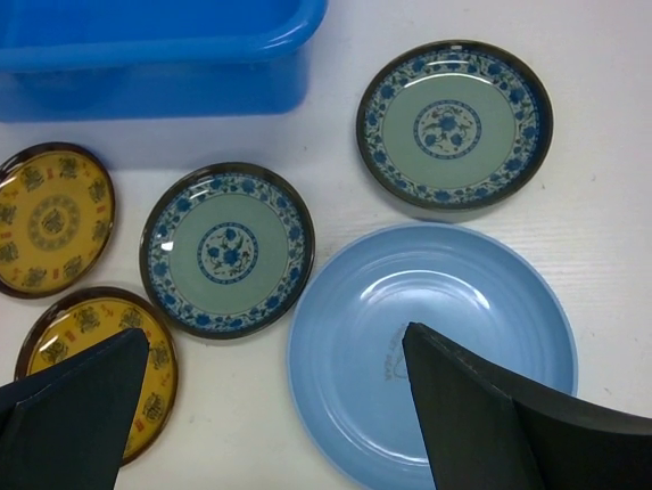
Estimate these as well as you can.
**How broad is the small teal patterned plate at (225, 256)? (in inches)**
About 6 inches, judging by the image.

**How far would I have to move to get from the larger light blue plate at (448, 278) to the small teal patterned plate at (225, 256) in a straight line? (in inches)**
About 7 inches.

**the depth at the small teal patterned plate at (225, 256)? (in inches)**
About 16 inches.

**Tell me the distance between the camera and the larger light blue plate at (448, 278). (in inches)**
The camera is 14 inches from the larger light blue plate at (448, 278).

